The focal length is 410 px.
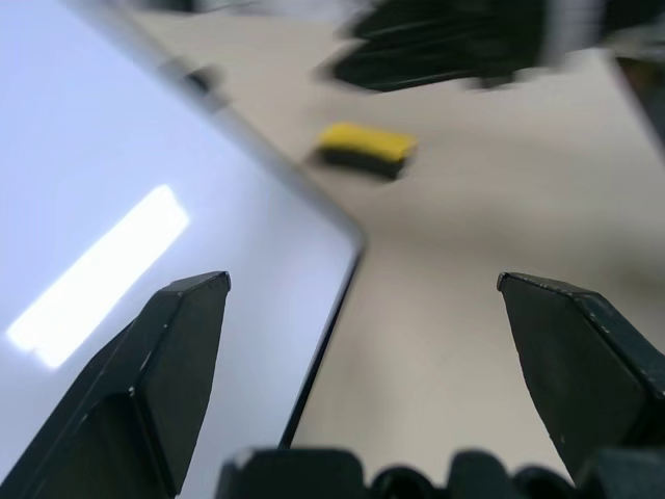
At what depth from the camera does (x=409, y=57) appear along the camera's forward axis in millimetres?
193

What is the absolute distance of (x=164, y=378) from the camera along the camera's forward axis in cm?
6.4

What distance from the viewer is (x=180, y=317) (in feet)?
0.233

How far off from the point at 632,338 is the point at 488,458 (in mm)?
32

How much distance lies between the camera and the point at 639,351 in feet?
0.208

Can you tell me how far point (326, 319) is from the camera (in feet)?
0.661

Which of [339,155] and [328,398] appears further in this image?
[339,155]

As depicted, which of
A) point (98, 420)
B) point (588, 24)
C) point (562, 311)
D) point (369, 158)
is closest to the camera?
point (98, 420)

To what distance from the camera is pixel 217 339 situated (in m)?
0.097

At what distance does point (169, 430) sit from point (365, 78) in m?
0.185

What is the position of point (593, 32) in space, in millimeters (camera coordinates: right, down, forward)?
(113, -95, 175)

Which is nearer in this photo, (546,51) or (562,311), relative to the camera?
(562,311)

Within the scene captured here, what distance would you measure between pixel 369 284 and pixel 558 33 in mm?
143

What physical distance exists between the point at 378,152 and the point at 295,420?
7.62 inches

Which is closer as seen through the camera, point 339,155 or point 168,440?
point 168,440

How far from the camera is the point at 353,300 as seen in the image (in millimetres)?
213

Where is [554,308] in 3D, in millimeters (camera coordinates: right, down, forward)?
(44, 11, 80)

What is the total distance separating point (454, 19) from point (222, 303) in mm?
160

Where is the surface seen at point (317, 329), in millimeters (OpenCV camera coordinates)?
(-7, 37, 195)

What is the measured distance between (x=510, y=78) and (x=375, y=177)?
11.8cm

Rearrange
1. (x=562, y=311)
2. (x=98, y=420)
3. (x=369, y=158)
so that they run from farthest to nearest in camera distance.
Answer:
1. (x=369, y=158)
2. (x=562, y=311)
3. (x=98, y=420)

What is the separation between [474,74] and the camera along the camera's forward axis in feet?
0.627

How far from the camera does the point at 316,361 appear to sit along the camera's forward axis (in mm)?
185
